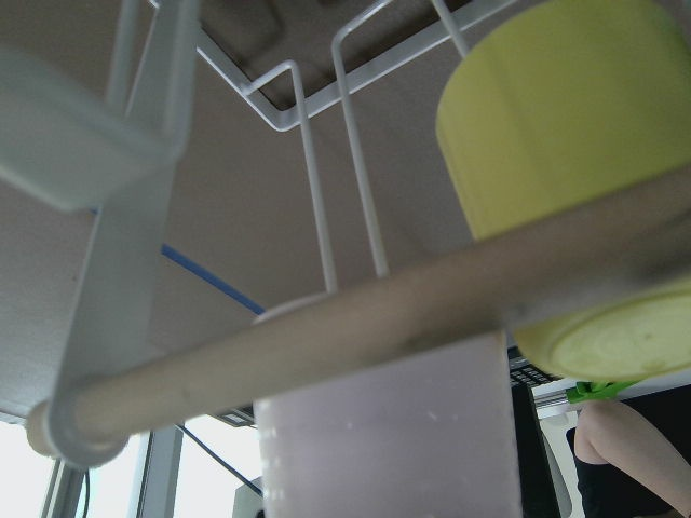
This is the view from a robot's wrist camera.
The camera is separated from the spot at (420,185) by 0.30 m.
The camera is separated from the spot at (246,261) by 0.35 m.
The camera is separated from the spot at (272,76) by 0.22 m.
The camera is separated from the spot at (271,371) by 0.08 m.
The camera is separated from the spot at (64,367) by 0.10 m.
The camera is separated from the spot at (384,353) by 0.07 m.
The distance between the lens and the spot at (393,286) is 0.07 m.
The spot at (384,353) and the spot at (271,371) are 0.02 m apart.
